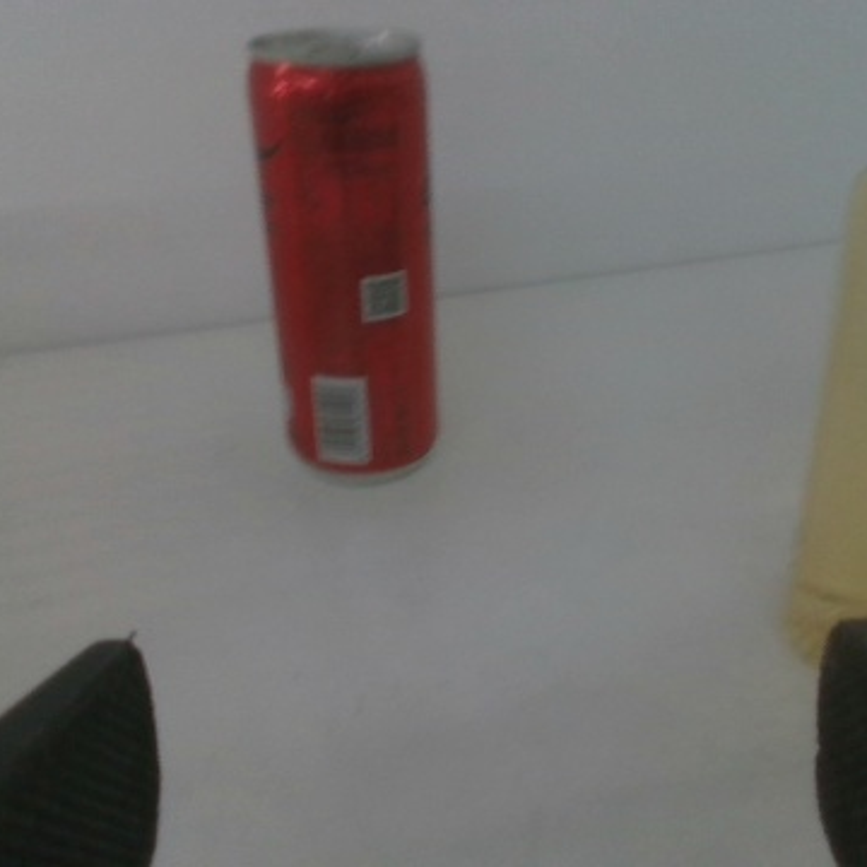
1. Please give the horizontal and the vertical move that line up the jaws with the red can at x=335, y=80. A rough figure will do. Use a full sentence.
To aim the arm at the red can, jog it 3 cm to the left and 5 cm up.
2. How far forward, along the gripper's axis, is the red can from the tips of the jaws? A rough figure will do. Use a full sentence.
For the fingertips to be even with the red can, the arm must advance 22 cm.
